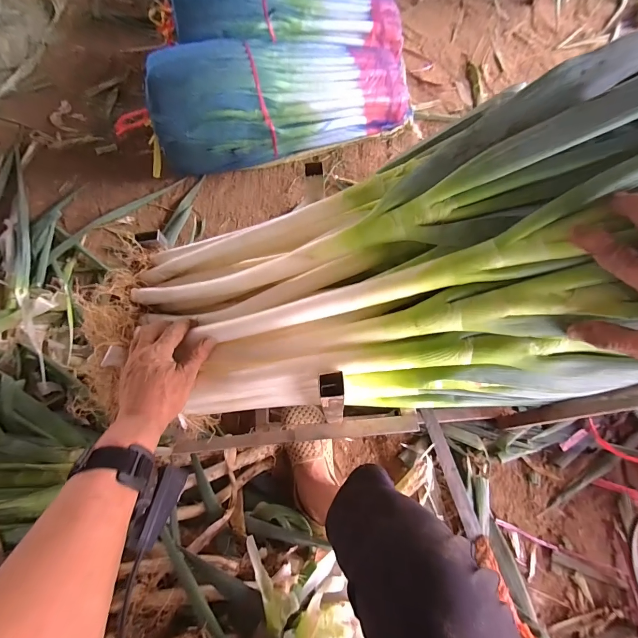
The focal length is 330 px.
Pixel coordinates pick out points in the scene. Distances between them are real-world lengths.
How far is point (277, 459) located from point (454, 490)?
358mm

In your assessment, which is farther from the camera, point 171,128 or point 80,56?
point 80,56

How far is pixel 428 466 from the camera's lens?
67.8cm

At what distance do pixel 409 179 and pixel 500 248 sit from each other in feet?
0.360

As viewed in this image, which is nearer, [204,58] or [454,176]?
[454,176]

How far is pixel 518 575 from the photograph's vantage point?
62.8cm

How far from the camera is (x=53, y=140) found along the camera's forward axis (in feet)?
3.667

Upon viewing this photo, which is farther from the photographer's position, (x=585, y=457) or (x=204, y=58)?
(x=204, y=58)

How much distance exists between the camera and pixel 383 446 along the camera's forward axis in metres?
0.713

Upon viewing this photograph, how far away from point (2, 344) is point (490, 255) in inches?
38.24

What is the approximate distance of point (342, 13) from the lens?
1.049 metres

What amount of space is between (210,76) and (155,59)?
128 millimetres

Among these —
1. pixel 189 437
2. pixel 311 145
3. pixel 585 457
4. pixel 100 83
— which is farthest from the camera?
pixel 100 83

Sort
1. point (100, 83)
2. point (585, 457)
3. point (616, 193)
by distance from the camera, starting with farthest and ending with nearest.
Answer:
point (100, 83)
point (585, 457)
point (616, 193)

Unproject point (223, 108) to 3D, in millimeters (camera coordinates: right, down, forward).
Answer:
(-246, -540, 858)

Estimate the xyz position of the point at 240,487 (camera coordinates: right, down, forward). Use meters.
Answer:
(-0.151, 0.325, 0.644)

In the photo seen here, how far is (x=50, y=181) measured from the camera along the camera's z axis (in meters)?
1.052

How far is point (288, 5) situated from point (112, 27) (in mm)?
901

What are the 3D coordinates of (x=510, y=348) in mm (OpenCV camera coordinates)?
(178, 27, 310)

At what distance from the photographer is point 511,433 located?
0.692 m

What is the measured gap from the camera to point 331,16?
3.411ft

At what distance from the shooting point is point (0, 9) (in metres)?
1.432

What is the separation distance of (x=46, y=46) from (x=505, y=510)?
2184 millimetres
